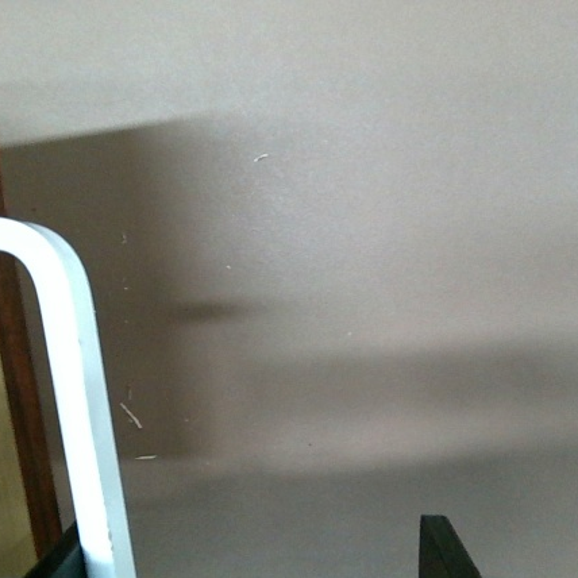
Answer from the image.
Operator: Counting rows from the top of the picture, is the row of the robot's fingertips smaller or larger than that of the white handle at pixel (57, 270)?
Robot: larger
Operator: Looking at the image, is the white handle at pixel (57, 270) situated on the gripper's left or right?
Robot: left
